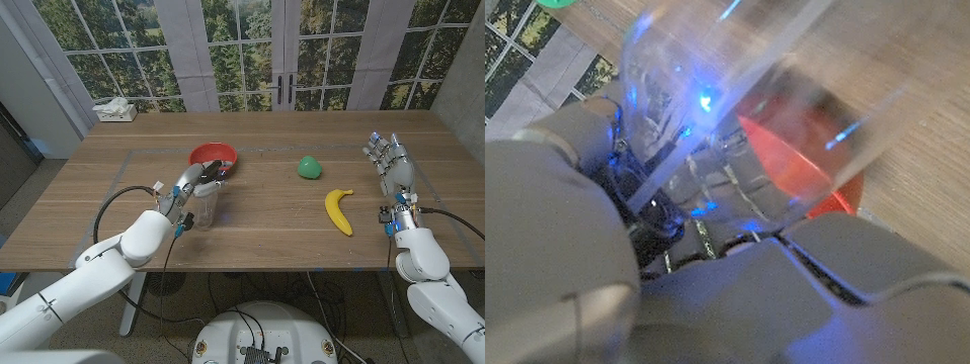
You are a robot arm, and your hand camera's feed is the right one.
* **camera range to the spot at pixel (917, 237):** 34.9 centimeters
* **estimated depth of the spot at pixel (967, 39):** 14.9 centimeters
* **the spot at pixel (884, 213) z-depth:** 35.4 centimeters
* **the spot at pixel (893, 181) → the spot at pixel (917, 237) length:** 9.7 centimeters
* **distance camera to the spot at pixel (893, 181):** 28.6 centimeters
* **depth order the spot at pixel (935, 130) vs the spot at pixel (503, 62) - farther:** the spot at pixel (503, 62)
* **the spot at pixel (905, 173) range from camera:** 26.5 centimeters
